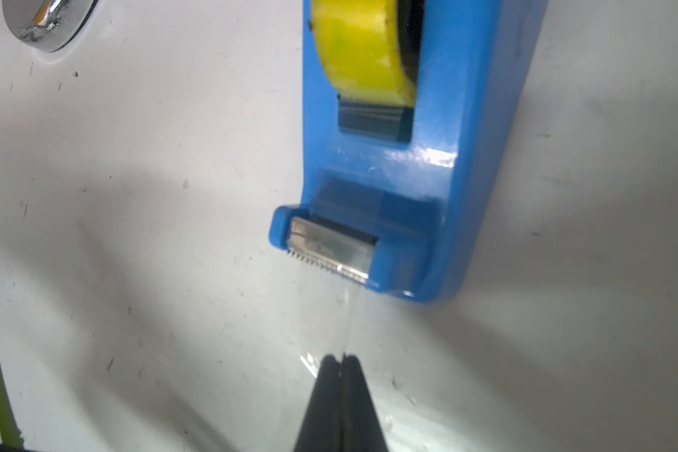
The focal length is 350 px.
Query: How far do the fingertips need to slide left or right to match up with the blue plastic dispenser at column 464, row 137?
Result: right by 28 mm
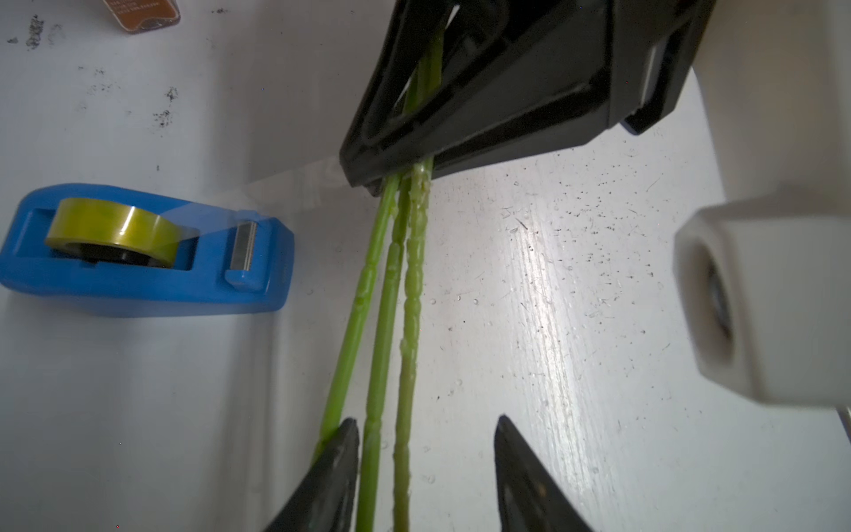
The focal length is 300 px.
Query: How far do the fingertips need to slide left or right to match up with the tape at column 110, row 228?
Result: left by 141 mm
